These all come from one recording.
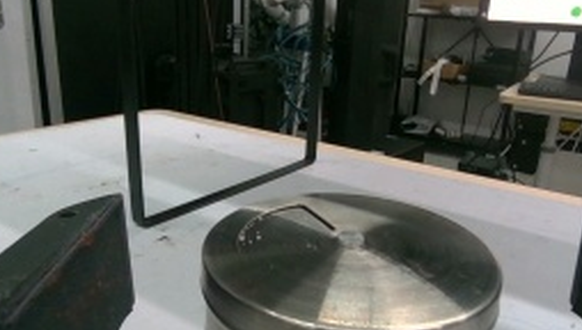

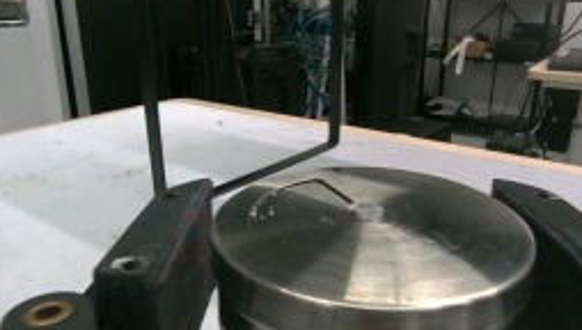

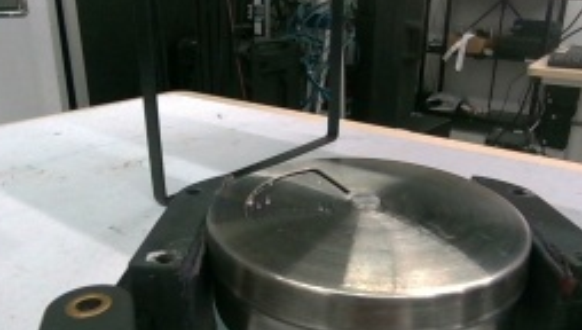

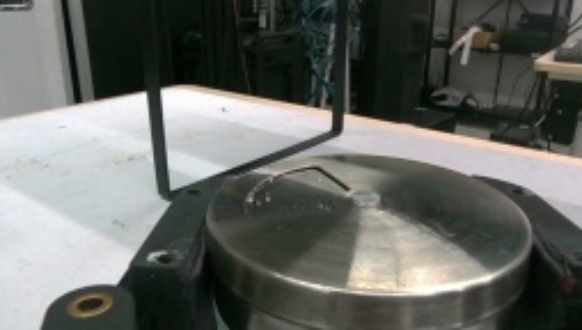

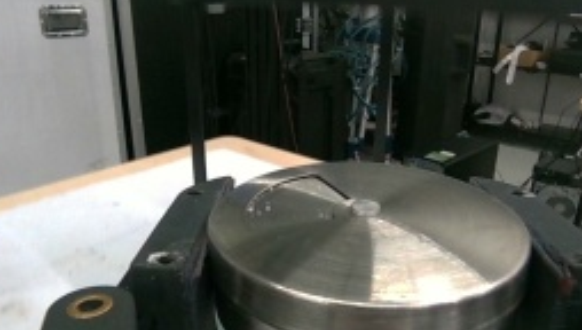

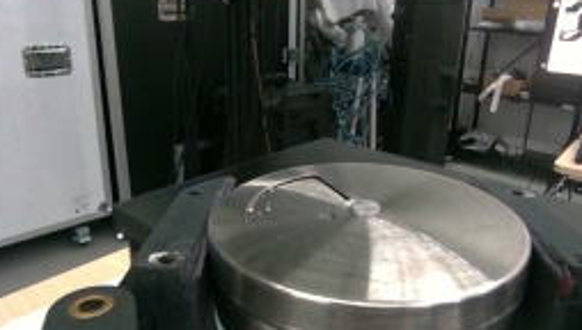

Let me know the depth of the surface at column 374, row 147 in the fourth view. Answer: 0.4 m
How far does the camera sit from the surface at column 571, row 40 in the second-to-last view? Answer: 2.7 m
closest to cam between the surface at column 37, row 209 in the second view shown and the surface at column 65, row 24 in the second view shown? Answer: the surface at column 37, row 209 in the second view shown
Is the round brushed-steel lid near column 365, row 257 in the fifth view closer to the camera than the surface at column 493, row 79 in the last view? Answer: yes
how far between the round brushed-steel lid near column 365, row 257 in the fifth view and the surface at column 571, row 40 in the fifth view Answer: 3.1 m
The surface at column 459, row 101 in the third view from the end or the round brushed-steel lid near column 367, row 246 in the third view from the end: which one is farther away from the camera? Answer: the surface at column 459, row 101 in the third view from the end
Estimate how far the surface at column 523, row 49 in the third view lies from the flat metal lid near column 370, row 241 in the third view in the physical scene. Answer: 3.0 m
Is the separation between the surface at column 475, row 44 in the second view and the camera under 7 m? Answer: yes
